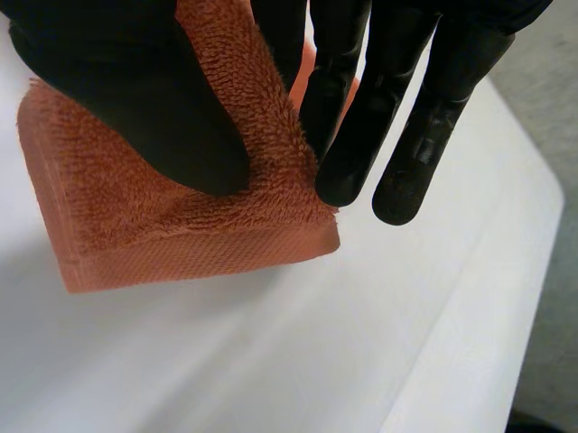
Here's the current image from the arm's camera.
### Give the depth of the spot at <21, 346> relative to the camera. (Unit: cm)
Approximately 17.9 cm.

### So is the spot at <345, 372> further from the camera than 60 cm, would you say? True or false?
false

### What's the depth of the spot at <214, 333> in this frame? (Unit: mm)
Approximately 224 mm.

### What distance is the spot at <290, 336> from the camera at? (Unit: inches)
The depth is 9.8 in.

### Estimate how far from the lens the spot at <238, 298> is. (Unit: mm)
Looks like 238 mm.

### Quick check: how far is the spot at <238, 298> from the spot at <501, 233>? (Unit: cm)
38.2 cm or so.

